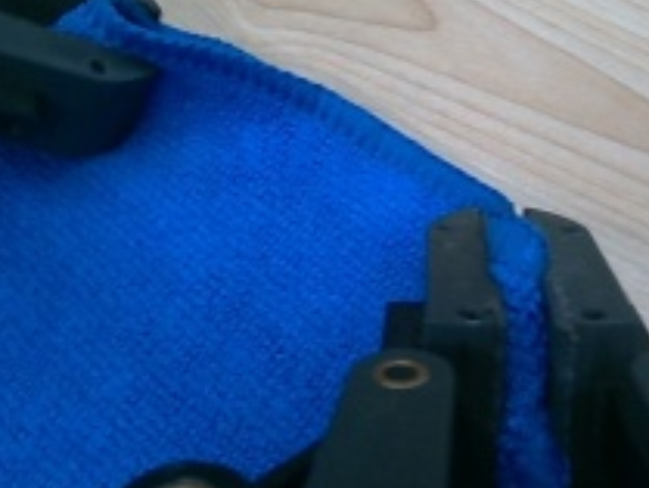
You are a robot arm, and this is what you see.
Q1. How much distance separates the camera from the spot at pixel <308, 418>? Use centimeters. Digits only.
A1. 9.5

Q2. Estimate depth: the spot at pixel <153, 212>. Use centimeters. Digits only.
A2. 11.7

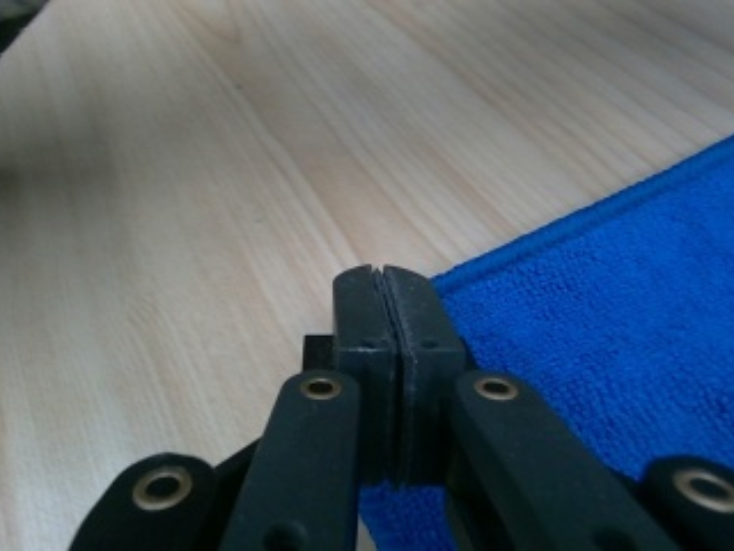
Q3. How much distance separates the camera from the spot at pixel <689, 402>? Use centimeters. Digits only.
A3. 11.9

Q4. Estimate depth: the spot at pixel <10, 207>. Use centimeters. Digits only.
A4. 16.9

